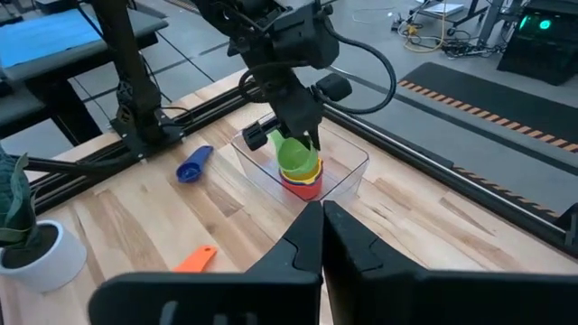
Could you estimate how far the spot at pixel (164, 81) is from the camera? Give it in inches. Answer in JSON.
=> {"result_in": 108.7}
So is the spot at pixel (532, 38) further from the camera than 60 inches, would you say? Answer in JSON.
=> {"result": true}
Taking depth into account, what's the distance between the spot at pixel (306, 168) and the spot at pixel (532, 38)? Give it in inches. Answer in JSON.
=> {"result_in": 106.4}
